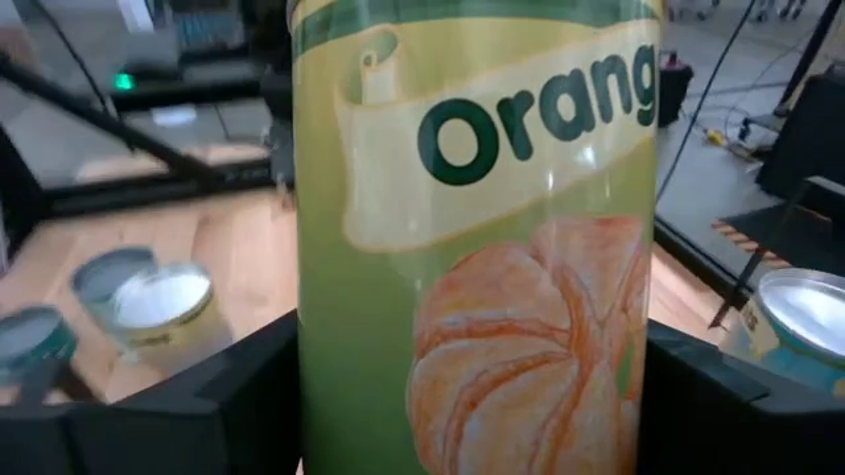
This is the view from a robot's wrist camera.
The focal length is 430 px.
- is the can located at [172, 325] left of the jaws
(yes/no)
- Yes.
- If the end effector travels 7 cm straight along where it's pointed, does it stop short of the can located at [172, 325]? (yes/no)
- Yes.
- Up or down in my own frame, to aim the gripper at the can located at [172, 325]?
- Down.
